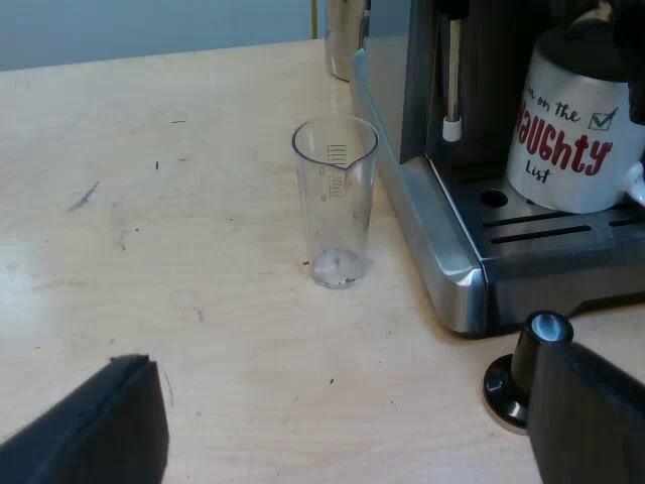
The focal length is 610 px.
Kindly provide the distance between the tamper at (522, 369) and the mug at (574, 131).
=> My estimate is 14.1cm.
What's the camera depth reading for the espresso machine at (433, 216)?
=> The camera is 40.8cm from the espresso machine at (433, 216).
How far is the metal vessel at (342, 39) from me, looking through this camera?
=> Somewhere near 59.7cm.
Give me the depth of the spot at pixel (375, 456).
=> Somewhere near 34.5cm.
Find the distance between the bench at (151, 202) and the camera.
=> Maybe 50.5cm.
